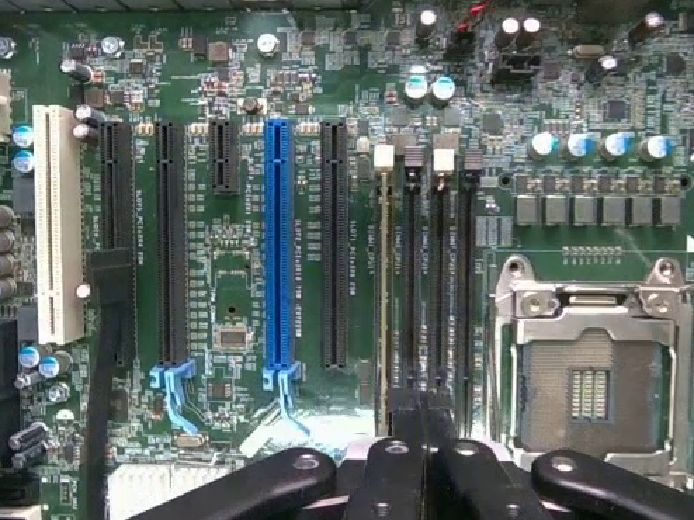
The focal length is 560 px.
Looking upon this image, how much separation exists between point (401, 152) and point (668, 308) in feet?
0.37

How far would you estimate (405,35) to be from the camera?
0.667 feet

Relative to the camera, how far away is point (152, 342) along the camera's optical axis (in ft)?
0.72

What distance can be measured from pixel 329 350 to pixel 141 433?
84mm

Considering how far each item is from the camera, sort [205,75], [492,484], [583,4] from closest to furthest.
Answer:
[492,484], [583,4], [205,75]

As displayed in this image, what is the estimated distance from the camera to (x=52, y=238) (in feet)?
0.68

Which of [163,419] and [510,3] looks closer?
[510,3]

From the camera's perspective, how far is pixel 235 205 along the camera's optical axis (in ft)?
0.70

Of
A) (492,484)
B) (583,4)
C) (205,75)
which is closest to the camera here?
(492,484)

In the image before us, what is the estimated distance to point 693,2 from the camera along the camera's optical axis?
0.19 meters

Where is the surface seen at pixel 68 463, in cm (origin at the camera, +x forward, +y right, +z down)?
(22.7, -11.0, 8.1)

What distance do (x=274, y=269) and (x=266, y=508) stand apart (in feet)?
0.40

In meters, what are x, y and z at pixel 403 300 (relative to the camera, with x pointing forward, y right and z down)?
(0.208, 0.022, 0.015)

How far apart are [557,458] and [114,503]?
0.591 feet

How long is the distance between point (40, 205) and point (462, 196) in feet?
0.50

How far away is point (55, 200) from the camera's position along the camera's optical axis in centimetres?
20.5

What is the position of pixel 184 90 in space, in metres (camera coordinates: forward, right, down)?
(0.211, -0.061, -0.064)

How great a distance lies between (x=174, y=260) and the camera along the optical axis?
0.21 meters

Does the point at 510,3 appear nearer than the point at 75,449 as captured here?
Yes

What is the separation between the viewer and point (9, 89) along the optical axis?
21.6 cm

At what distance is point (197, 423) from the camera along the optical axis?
8.70 inches

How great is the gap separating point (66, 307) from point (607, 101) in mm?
214

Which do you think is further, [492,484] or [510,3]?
[510,3]
